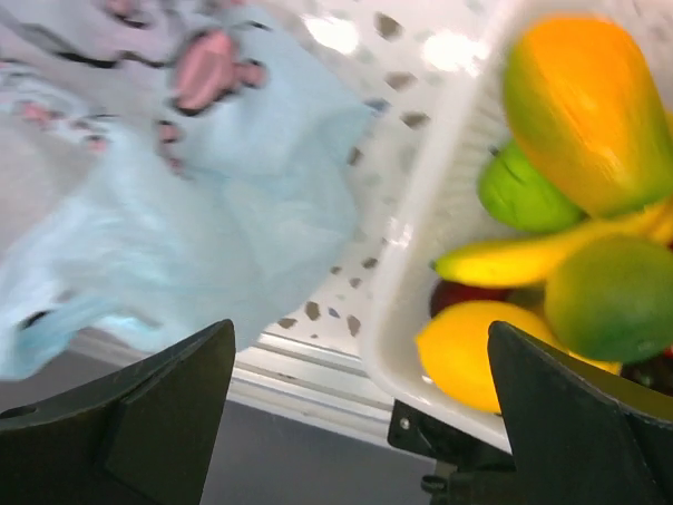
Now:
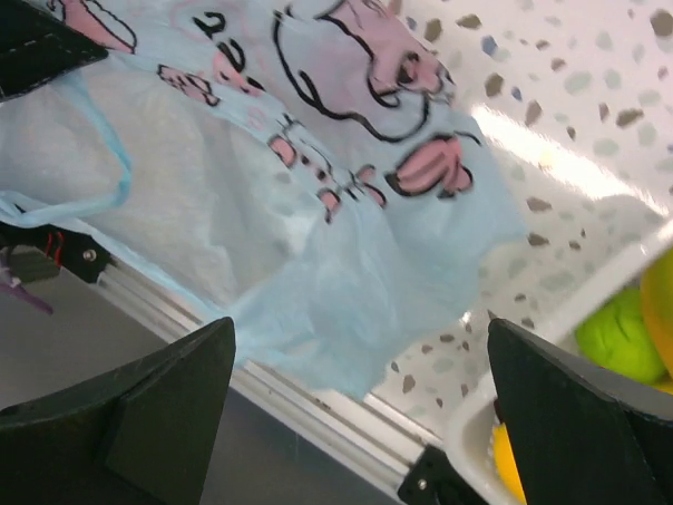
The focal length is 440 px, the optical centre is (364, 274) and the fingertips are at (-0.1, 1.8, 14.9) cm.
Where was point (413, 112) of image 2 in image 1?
[161, 19]
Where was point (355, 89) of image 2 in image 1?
[100, 22]
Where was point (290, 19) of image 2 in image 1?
out of view
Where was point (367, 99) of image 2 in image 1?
[119, 28]
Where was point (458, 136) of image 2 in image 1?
[229, 28]
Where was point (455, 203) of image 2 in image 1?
[243, 100]
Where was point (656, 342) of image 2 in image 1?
[541, 169]
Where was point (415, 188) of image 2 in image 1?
[199, 103]
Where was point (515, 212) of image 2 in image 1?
[333, 87]
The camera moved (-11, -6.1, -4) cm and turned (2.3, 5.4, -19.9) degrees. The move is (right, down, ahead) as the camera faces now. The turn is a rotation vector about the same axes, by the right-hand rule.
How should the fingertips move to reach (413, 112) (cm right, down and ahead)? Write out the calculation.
In image 1: (161, 19)
Lens distortion: small
With the camera's turn undone = (161, 19) rotated by (-2.3, -5.4, 19.9) degrees = (215, -29)
Parallax in x = 215 − 413 = -198 px
Pixels from centre = 215 − 364 = -149 px
Depth = (focal length × move right − pixels from centre × move ahead) ÷ parallax = (440 × (-11) − (-149) × (-4)) ÷ (-198) = (-4840 − 596) ÷ (-198) = -5436 ÷ (-198) = 27.5 cm
Right of the camera = (x − centre x) × depth ÷ focal length = (413 − 364) × 27.5 ÷ 440 = 3.1 cm
Down from the camera = (y − centre y) × depth ÷ focal length = (112 − 274) × 27.5 ÷ 440 = -10.1 cm
From the fingertips = (right, down, depth) − fingertips = (3.1, -10.1, 27.5) − (-0.1, 1.8, 14.9) = (3.2, -11.9, 12.6) cm
Between the fingers? no
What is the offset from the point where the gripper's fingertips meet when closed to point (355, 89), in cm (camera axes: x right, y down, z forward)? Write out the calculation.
In image 1: (100, 22)
Lens distortion: small
With the camera's turn undone = (100, 22) rotated by (-2.3, -5.4, 19.9) degrees = (153, -51)
Parallax in x = 153 − 355 = -202 px
Pixels from centre = 153 − 364 = -211 px
Depth = (focal length × move right − pixels from centre × move ahead) ÷ parallax = (440 × (-11) − (-211) × (-4)) ÷ (-202) = (-4840 − 844) ÷ (-202) = -5684 ÷ (-202) = 28.1 cm
Right of the camera = (x − centre x) × depth ÷ focal length = (355 − 364) × 28.1 ÷ 440 = -0.6 cm
Down from the camera = (y − centre y) × depth ÷ focal length = (89 − 274) × 28.1 ÷ 440 = -11.8 cm
From the fingertips = (right, down, depth) − fingertips = (-0.6, -11.8, 28.1) − (-0.1, 1.8, 14.9) = (-0.5, -13.6, 13.2) cm
Between the fingers? no
